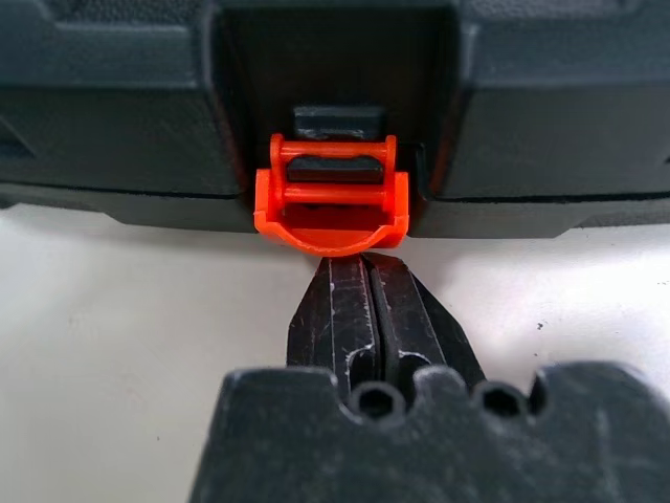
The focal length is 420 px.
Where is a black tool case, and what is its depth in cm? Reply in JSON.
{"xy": [525, 107], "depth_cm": 5.5}
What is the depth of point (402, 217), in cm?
7.1
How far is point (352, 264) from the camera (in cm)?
8.1
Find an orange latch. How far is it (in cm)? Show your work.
Location: (321, 219)
Opposite edges: (256, 195), (407, 196)
Size in pixels = sqrt((407 - 256)**2 + (196 - 195)**2) = 151 px
Physical size ~ 2.6 cm
Distance from the camera = focal length * physical size / size in pixels = 420 * 2.6 / 151 = 7.2 cm
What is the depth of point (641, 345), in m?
0.087
